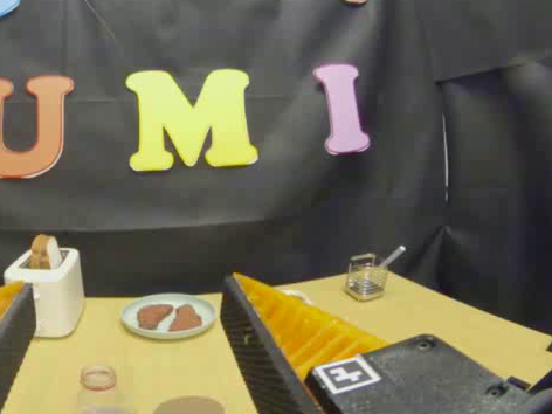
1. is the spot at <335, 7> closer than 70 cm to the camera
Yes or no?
No.
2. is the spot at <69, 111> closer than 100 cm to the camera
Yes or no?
Yes.
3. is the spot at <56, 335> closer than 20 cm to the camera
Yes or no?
No.
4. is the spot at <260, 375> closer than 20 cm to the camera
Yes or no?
Yes.
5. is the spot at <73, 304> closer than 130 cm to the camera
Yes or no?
Yes.
